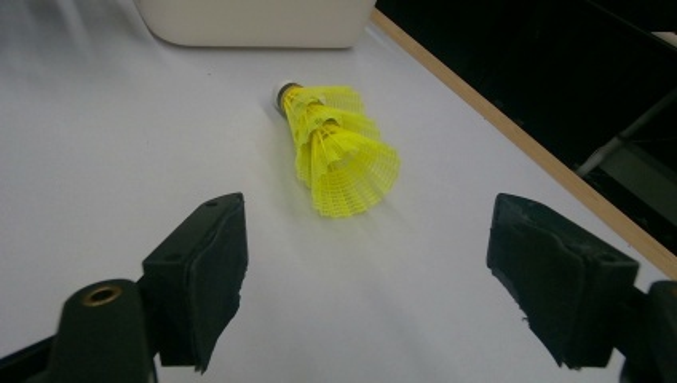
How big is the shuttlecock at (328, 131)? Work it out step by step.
Actual size ≈ 10.4 cm
Edge pixels: (304, 87), (369, 206)
Apparent size = √((369 − 304)² + (206 − 87)²) = 136 px
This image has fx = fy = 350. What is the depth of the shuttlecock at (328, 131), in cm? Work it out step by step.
Depth = focal length × actual size ÷ apparent size = 350 × 10.4 ÷ 136 = 26.8 cm
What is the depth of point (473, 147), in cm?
37.2
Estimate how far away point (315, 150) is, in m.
0.23
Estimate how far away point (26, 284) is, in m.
0.16
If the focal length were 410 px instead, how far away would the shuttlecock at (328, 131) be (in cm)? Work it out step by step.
Depth = focal length × actual size ÷ apparent size = 410 × 10.4 ÷ 136 = 31.4 cm
